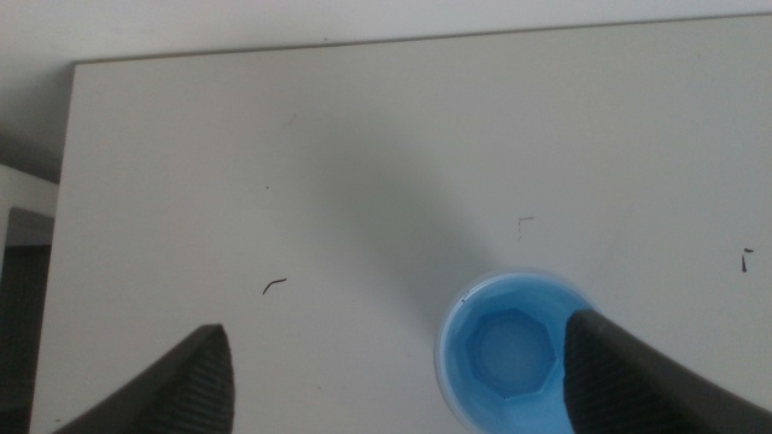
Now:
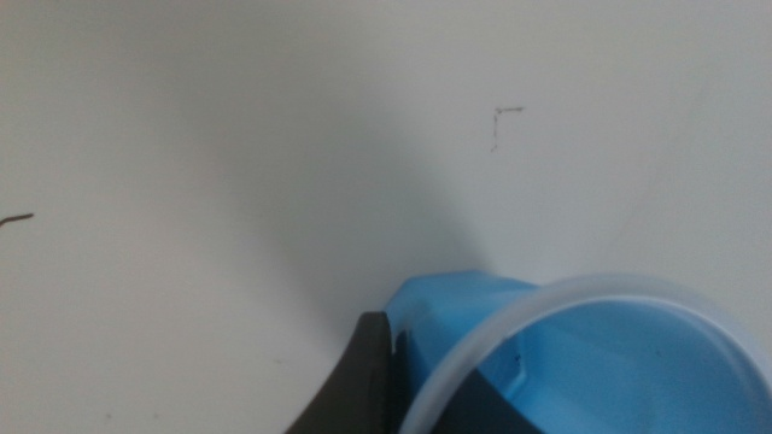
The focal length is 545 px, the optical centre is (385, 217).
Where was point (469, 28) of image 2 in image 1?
[502, 179]
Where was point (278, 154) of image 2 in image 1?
[406, 246]
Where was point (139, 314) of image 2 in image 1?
[337, 330]
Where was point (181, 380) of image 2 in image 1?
[358, 365]
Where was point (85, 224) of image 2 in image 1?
[310, 284]
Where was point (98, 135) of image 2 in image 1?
[317, 240]
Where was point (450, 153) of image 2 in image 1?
[496, 242]
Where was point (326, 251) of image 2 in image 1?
[432, 295]
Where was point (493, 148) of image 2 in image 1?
[519, 239]
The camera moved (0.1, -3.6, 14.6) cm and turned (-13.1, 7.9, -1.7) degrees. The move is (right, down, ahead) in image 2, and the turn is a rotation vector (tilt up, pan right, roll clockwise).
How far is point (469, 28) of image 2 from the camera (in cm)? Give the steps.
Match in image 1: (502, 179)
Lens distortion: small
Without the rotation = (502, 179) rotated by (13.1, -7.9, 1.7) degrees = (431, 54)
Disparity in x = 431 − 469 = -38 px
Pixels from centre = 431 − 385 = 46 px
Depth = (focal length × move right − pixels from centre × move ahead) / disparity = (545 × 0.1 − 46 × 14.6) / (-38) = (54.5 − 671.6) / (-38) = -617.1 / (-38) = 16.2 cm
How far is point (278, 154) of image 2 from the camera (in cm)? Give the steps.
Match in image 1: (406, 246)
Lens distortion: small
Without the rotation = (406, 246) rotated by (13.1, -7.9, 1.7) degrees = (331, 120)
Disparity in x = 331 − 278 = 53 px
Pixels from centre = 331 − 385 = -54 px
Depth = (focal length × move right − pixels from centre × move ahead) / disparity = (545 × 0.1 − (-54) × 14.6) / 53 = (54.5 − (-788.4)) / 53 = 842.9 / 53 = 15.9 cm
